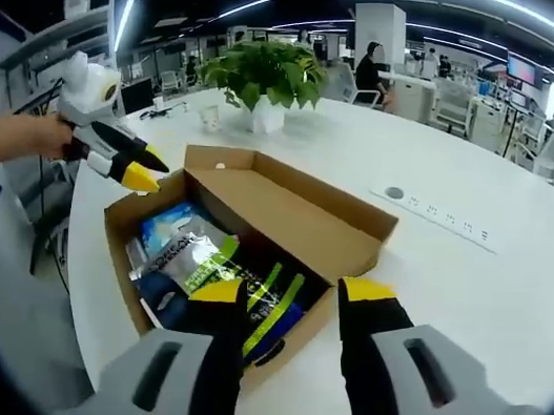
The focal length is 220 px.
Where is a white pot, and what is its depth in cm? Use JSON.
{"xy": [266, 119], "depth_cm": 66.6}
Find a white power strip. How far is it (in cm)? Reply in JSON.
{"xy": [460, 226], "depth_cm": 31.7}
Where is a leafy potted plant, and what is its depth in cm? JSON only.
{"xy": [264, 76], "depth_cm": 54.9}
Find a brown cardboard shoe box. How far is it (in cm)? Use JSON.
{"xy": [250, 191], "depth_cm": 33.0}
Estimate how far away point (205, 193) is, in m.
0.292
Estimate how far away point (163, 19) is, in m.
3.879
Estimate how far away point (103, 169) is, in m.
0.181
